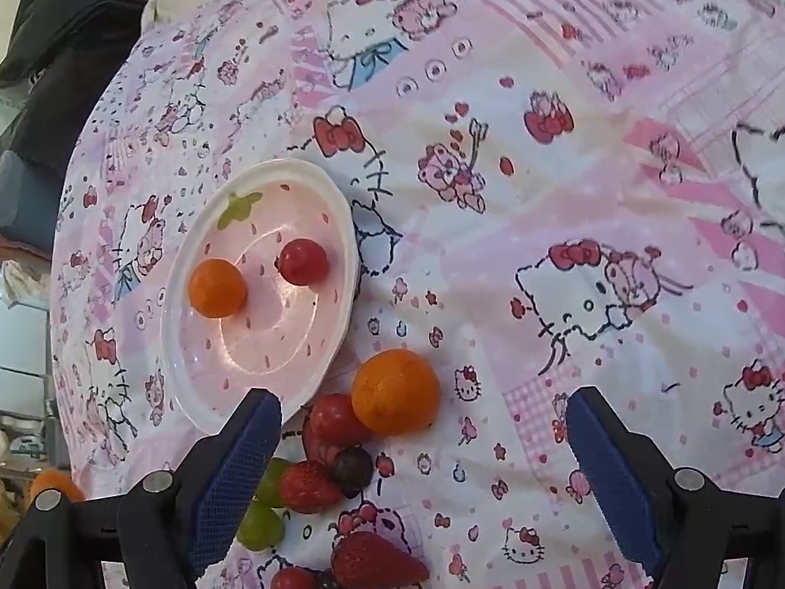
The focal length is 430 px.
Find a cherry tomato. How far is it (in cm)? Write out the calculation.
Pixel: (302, 260)
Opposite edges: (293, 284), (314, 241)
Size in pixels = √((314 − 293)² + (284 − 241)²) = 48 px
Actual size ≈ 3.0 cm
Depth = focal length × actual size / size in pixels = 430 × 3.0 / 48 = 26.9 cm
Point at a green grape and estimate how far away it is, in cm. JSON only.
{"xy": [259, 528], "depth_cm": 20.6}
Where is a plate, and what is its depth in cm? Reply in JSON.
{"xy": [279, 345], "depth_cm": 27.8}
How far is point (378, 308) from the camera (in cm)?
23.7
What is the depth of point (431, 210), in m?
0.239
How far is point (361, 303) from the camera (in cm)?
24.4
